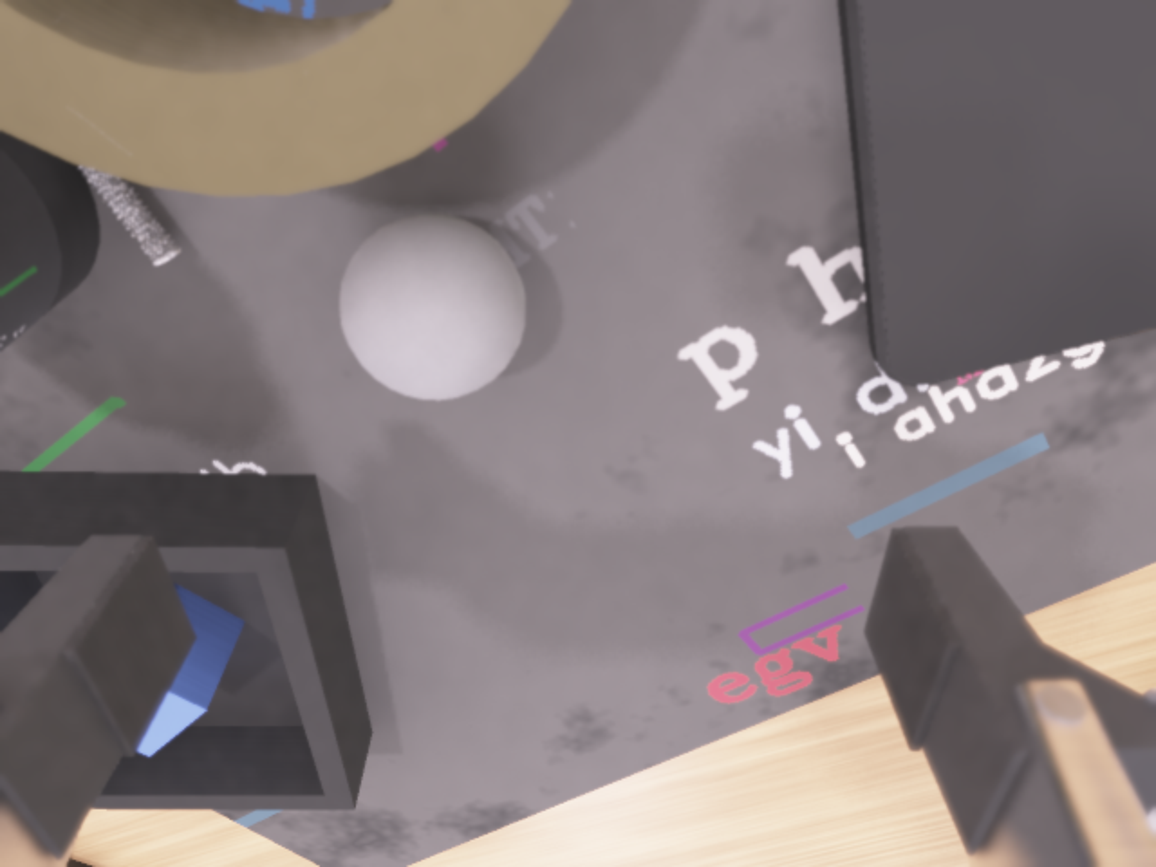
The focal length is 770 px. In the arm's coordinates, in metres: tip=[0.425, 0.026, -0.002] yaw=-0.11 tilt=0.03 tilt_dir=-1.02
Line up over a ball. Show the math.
Ball: at (432, 306)
Where the gripper would land: (538, 346)
Offset right in the image ≈ -0.016 m
Offset up in the image ≈ 0.026 m
Image right, in the arm's axes = (cos(yaw), sin(yaw)) = (cos(-0.11), sin(-0.11)) = (0.994, -0.110)
Image up, in the arm's axes = (-sin(yaw), cos(yaw)) = (0.110, 0.994)
Move = offset right * image right + offset up * image up = -0.016 * (0.994, -0.110) + 0.026 * (0.110, 0.994) = (-0.013, 0.028) m
New position = tip + move = (0.425, 0.026) + (-0.013, 0.028) = (0.412, 0.054) m
Distance to move = sqrt((-0.013)^2 + 0.028^2) = 0.031 m
Lined up already (within 0.02 m)? 0.031 >= 0.02, so no
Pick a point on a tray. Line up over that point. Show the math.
Tray: at (253, 689)
Where the gripper would land: (538, 346)
Offset right in the image ≈ -0.093 m
Offset up in the image ≈ -0.116 m
Image right, in the arm's axes = (cos(yaw), sin(yaw)) = (cos(-0.11), sin(-0.11)) = (0.994, -0.110)
Image up, in the arm's axes = (-sin(yaw), cos(yaw)) = (0.110, 0.994)
Move = offset right * image right + offset up * image up = -0.093 * (0.994, -0.110) + (-0.116) * (0.110, 0.994) = (-0.105, -0.105) m
New position = tip + move = (0.425, 0.026) + (-0.105, -0.105) = (0.320, -0.079) m
Distance to move = sqrt((-0.105)^2 + (-0.105)^2) = 0.148 m
Lined up already (within 0.02 m)? 0.148 >= 0.02, so no
